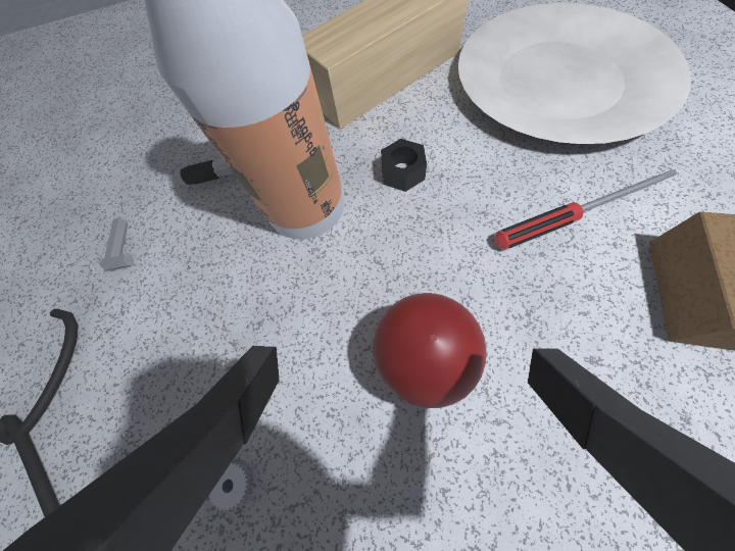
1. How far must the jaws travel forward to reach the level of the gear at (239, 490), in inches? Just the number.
1.1
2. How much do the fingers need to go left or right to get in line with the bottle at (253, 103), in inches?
2.3 to the left
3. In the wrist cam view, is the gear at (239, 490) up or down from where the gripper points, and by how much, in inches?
3.6 down
